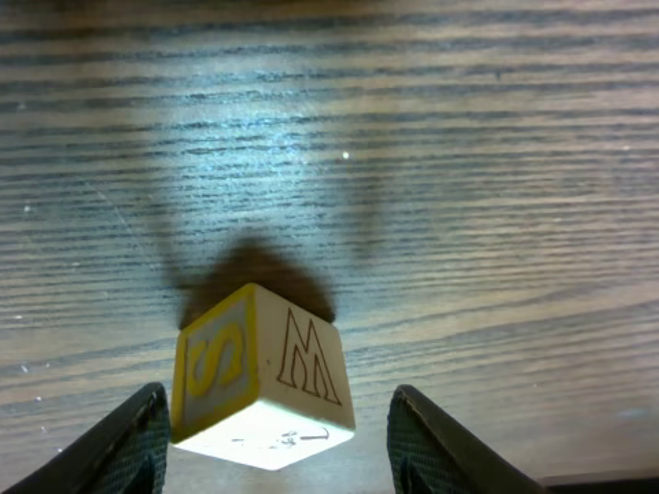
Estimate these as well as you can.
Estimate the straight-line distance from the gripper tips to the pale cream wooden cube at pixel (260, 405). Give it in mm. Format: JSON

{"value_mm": 12}

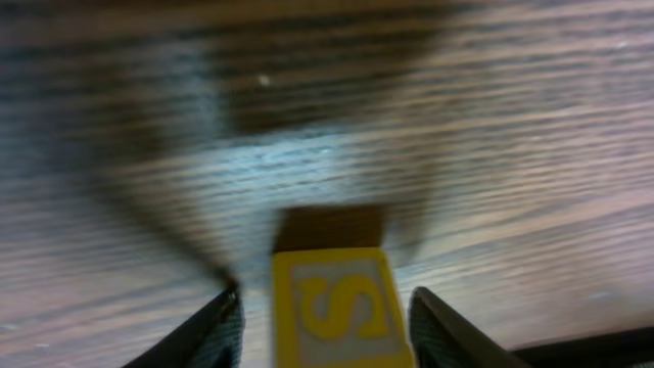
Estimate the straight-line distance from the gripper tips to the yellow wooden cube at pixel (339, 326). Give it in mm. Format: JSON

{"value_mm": 21}

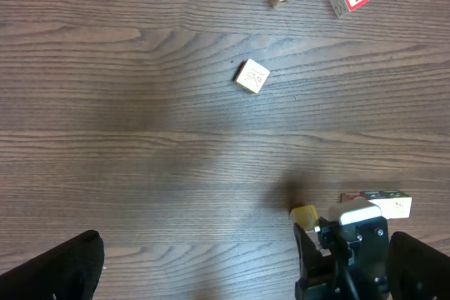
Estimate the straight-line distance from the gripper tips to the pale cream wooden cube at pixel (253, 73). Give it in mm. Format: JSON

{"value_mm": 252}

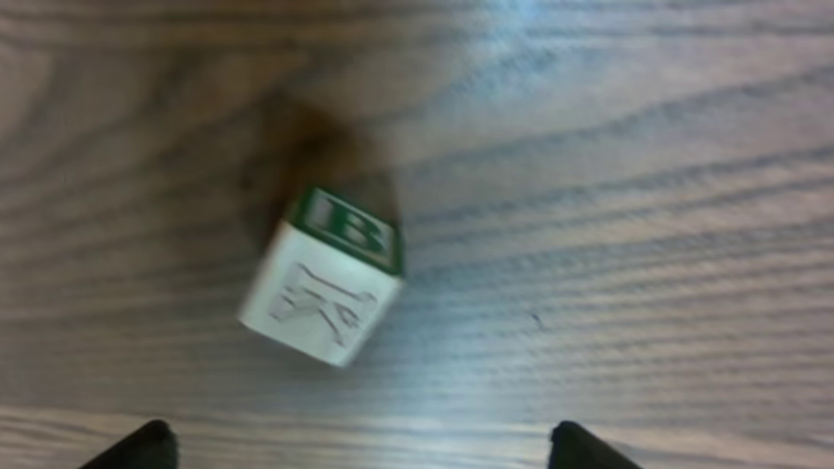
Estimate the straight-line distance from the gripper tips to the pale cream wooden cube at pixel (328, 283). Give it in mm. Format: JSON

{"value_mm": 36}

